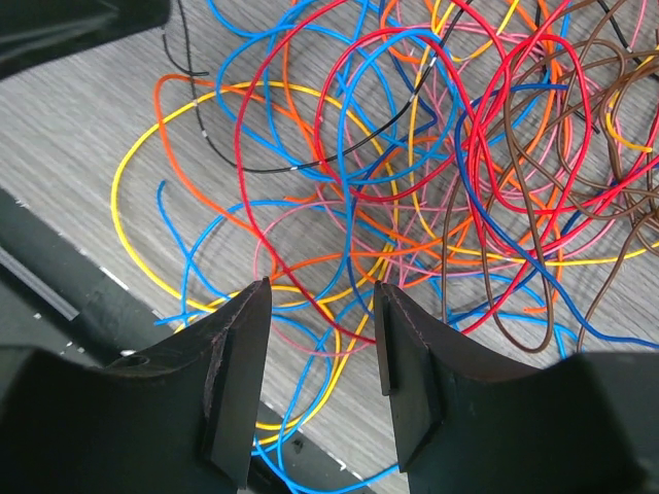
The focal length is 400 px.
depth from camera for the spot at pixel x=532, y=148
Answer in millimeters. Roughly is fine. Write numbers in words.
one hundred seventy-three millimetres
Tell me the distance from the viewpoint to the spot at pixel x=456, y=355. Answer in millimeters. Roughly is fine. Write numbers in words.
eighty-one millimetres
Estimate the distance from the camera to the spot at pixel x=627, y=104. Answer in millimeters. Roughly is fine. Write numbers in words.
one hundred sixty-eight millimetres
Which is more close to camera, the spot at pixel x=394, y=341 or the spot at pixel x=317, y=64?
the spot at pixel x=394, y=341
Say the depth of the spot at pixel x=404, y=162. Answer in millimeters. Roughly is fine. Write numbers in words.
one hundred eighty-one millimetres
